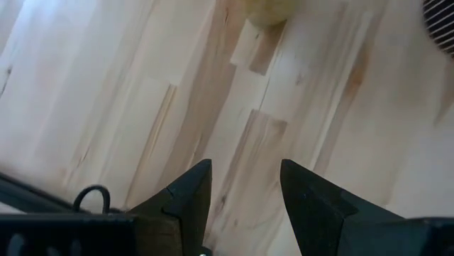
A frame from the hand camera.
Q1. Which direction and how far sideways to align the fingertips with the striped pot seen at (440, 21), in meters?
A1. Right: 0.211 m.

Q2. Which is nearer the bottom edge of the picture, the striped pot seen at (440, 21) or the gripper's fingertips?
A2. The gripper's fingertips.

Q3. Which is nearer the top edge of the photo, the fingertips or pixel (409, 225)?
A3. The fingertips.

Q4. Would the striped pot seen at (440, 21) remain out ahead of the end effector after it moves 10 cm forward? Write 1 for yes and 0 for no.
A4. 1

